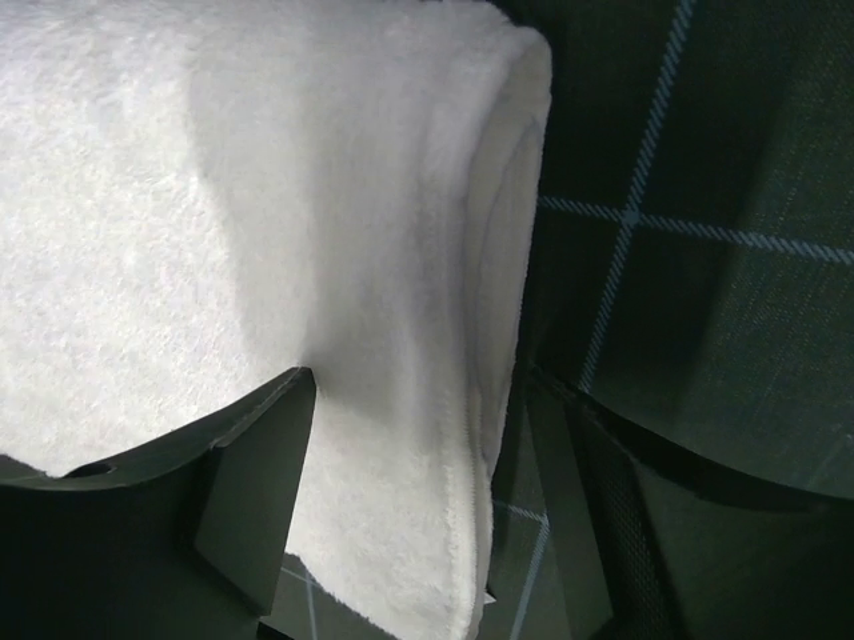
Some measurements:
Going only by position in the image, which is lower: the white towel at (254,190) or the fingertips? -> the fingertips
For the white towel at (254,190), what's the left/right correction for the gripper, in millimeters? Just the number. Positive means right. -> -39
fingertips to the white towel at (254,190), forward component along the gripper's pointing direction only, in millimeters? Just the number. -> 22
